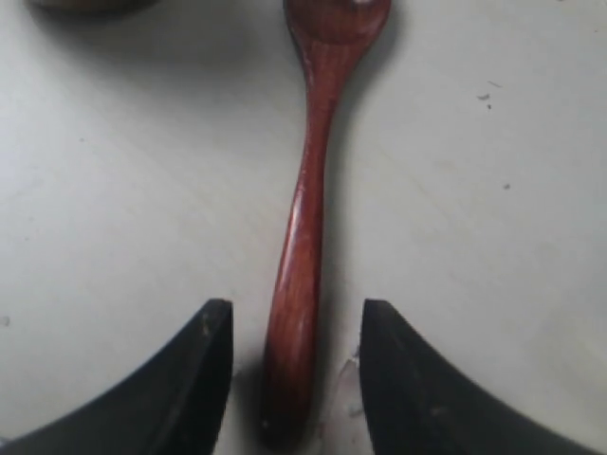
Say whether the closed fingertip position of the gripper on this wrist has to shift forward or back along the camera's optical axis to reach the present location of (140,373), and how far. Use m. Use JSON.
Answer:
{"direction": "back", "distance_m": 0.040}

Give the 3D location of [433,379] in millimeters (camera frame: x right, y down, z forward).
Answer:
(23, 30, 81)

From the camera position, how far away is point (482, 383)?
0.463 feet

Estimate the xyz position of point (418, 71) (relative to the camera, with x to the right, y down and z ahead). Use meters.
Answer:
(0.045, -0.052, 0.179)

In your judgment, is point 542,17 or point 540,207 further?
point 542,17

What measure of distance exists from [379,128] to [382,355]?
3.65 inches

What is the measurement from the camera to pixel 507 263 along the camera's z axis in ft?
0.51

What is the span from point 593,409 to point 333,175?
0.350ft

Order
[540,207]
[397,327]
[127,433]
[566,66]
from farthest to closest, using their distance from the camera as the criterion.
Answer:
[566,66]
[540,207]
[397,327]
[127,433]

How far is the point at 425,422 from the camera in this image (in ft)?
0.23

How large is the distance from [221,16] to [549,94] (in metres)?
0.13

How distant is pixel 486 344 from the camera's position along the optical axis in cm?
14.5

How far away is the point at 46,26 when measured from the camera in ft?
0.54

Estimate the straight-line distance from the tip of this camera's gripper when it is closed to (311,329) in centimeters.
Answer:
1.1

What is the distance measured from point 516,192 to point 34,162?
0.16 m

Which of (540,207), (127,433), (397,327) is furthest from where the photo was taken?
(540,207)

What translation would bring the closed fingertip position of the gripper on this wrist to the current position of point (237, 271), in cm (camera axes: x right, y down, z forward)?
(-1.9, -1.2, 2.3)

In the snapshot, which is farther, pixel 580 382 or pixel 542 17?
pixel 542 17

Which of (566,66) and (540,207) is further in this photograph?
(566,66)

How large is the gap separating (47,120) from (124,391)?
4.37 inches

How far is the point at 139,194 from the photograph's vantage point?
0.15 m

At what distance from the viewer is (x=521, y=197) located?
16.5 cm

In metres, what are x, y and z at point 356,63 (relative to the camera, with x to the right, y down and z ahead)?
(0.020, -0.052, 0.169)

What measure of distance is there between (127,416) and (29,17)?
155mm

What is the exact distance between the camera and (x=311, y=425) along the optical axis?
131 mm

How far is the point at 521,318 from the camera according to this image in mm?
149

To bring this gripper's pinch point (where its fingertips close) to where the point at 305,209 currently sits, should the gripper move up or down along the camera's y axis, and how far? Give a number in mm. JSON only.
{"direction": "up", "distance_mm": 31}
